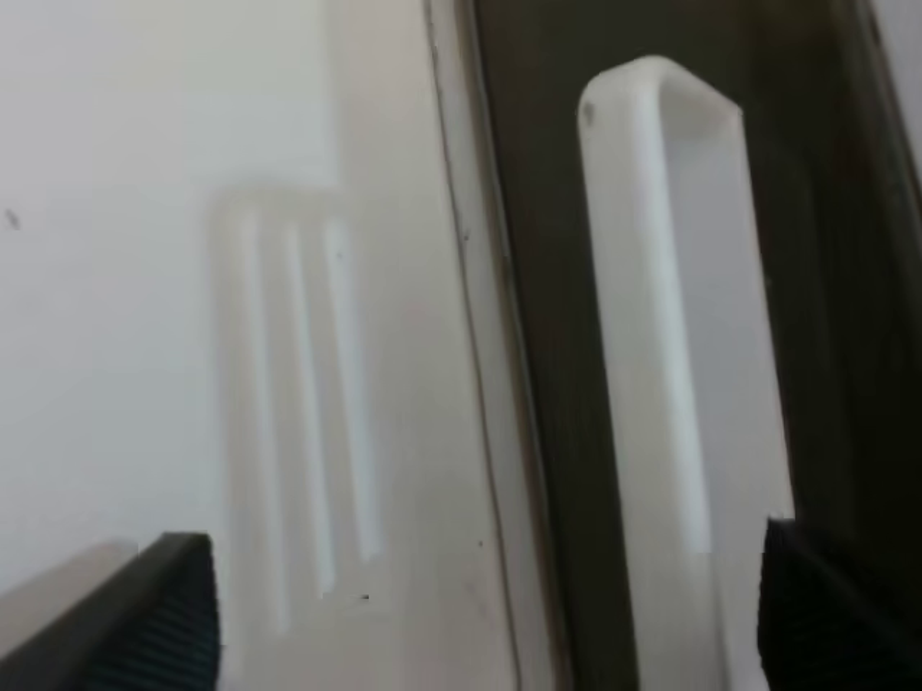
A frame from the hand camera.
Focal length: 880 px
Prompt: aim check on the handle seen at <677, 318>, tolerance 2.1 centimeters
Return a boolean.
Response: false

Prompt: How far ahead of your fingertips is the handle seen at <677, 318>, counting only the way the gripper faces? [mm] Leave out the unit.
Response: 13

